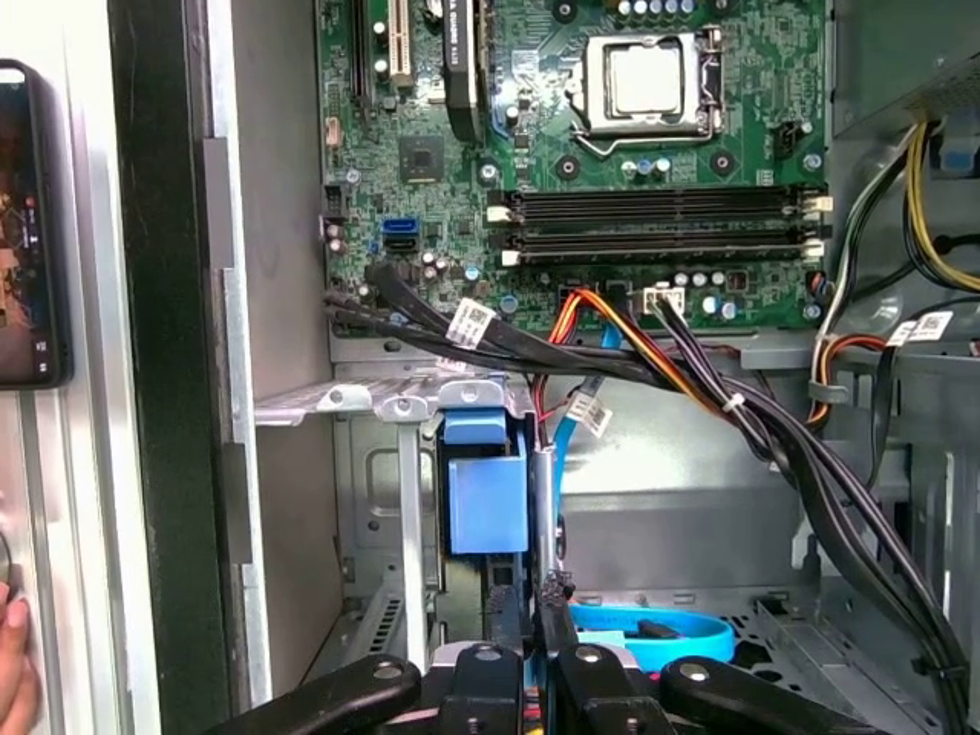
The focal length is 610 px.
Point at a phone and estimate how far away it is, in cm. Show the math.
Location: (35, 359)
Opposite edges: (35, 74), (35, 388)
Apparent span = 388 − 74 = 314 px
True span ≈ 16.1 cm
Depth = focal length × true span ÷ apparent span = 610 × 16.1 ÷ 314 = 31.3 cm
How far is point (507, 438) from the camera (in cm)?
17.4
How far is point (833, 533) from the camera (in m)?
0.20
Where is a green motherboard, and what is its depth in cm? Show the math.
Location: (400, 167)
Opposite edges: (323, 165), (823, 165)
Apparent span = 823 − 323 = 500 px
True span ≈ 24.3 cm
Depth = focal length × true span ÷ apparent span = 610 × 24.3 ÷ 500 = 29.6 cm
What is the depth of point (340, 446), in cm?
32.1
